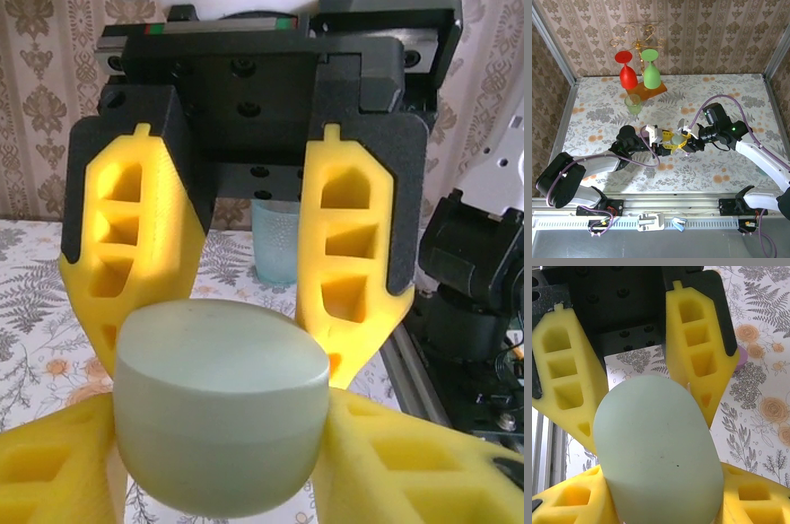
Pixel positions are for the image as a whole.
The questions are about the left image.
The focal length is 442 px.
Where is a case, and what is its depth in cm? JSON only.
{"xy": [218, 390], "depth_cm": 6.5}
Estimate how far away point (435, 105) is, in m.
0.12
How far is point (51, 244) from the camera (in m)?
0.61
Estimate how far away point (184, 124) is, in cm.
12.4
